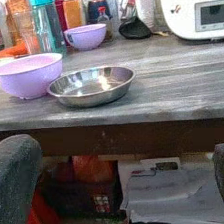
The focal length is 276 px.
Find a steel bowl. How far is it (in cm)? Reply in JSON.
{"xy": [91, 85], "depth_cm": 50.2}
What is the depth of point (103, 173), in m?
1.074
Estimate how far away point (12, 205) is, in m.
0.075
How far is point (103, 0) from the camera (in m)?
0.892
